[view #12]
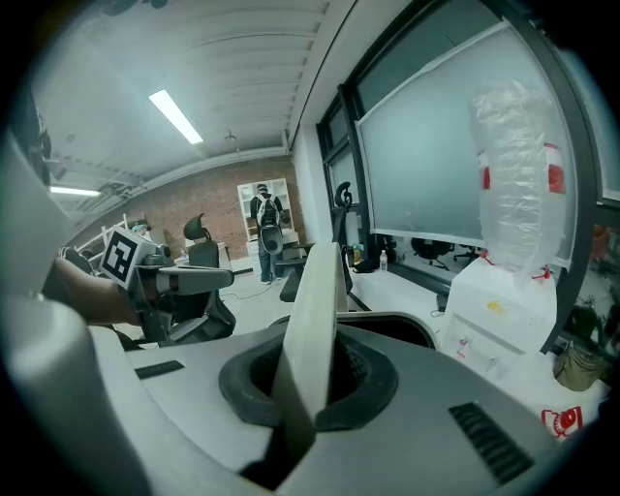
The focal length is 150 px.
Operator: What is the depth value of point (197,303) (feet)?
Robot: About 0.6 ft
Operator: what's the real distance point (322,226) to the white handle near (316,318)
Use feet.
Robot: About 8.0 ft
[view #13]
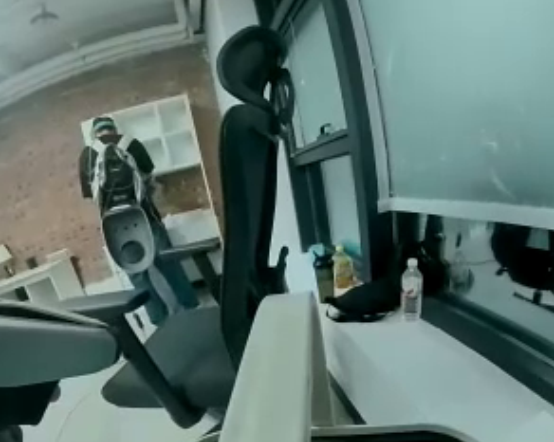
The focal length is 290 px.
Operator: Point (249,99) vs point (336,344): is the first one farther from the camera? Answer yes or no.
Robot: No
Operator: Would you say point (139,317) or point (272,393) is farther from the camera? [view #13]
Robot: Point (139,317)
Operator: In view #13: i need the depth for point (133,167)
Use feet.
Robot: About 6.2 ft
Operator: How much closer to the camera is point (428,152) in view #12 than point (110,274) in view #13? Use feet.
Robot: 6.6 ft
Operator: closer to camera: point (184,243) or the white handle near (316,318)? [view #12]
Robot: The white handle near (316,318)
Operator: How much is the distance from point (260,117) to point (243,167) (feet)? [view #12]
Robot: About 4.0 ft
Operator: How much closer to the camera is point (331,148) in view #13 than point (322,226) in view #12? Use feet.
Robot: 3.2 ft
